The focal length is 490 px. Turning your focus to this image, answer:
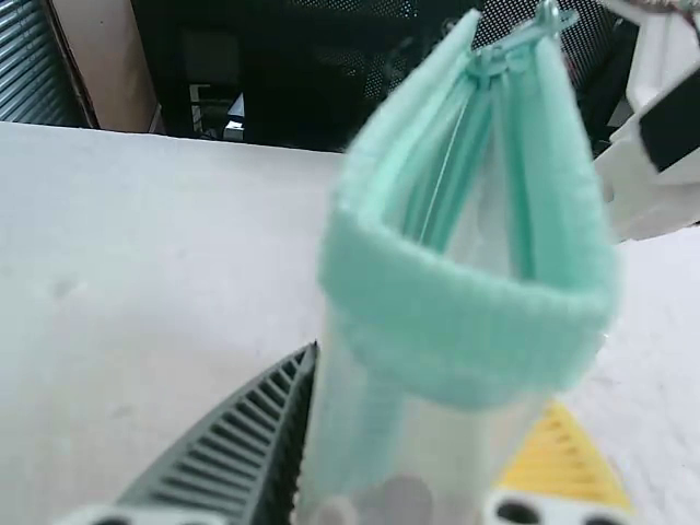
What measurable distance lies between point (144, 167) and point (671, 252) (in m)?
0.470

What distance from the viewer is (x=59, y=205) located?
379mm

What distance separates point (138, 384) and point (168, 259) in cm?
10.4

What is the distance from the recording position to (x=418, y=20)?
51.5 cm

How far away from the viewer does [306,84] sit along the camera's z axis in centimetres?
59.5

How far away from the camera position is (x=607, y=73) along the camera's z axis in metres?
0.575

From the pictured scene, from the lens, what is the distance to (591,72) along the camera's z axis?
57.7cm

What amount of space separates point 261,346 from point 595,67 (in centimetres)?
51.2

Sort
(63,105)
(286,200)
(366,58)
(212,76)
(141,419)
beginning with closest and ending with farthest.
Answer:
(141,419) → (286,200) → (366,58) → (63,105) → (212,76)

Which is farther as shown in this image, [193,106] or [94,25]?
[193,106]

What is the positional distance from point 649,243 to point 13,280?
503mm

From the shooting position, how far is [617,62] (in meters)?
0.563

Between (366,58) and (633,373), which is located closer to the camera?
(633,373)

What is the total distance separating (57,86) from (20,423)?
2.728ft

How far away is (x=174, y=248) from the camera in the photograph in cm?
36.1

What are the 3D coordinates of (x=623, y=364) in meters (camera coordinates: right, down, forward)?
(0.185, 0.070, 0.335)

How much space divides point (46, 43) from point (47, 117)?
0.125 metres

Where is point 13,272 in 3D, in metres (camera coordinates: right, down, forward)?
(-0.220, 0.008, 0.323)

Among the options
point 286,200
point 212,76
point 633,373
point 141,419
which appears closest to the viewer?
point 141,419

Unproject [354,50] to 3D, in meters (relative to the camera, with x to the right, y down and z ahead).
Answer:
(0.005, -0.235, 0.553)

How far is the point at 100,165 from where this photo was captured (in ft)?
1.390

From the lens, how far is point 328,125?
632 mm
